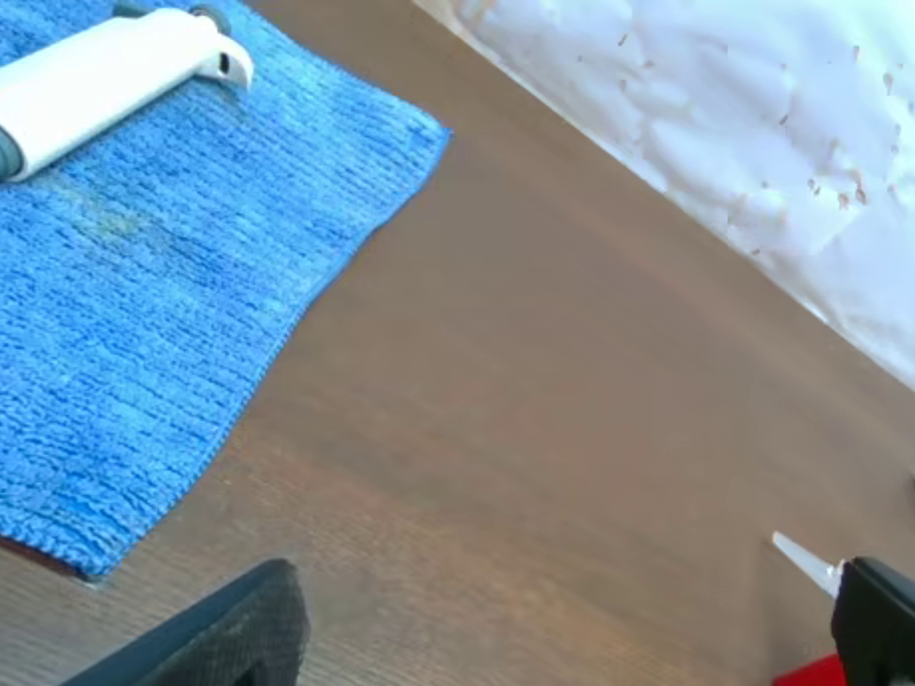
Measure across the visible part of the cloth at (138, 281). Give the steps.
True span ≈ 10.3 cm
Edges: (11, 183), (261, 375)
Span in pixels = √((261 - 11)² + (375 - 183)²) = 315 px
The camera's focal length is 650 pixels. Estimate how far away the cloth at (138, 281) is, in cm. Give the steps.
Depth = focal length × true span / span in pixels = 650 × 10.3 / 315 = 21.3 cm
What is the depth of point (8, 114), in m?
0.209
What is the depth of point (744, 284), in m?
0.572
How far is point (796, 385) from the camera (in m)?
0.507
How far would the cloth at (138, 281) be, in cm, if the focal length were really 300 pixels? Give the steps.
Depth = focal length × true span / span in pixels = 300 × 10.3 / 315 = 9.8 cm
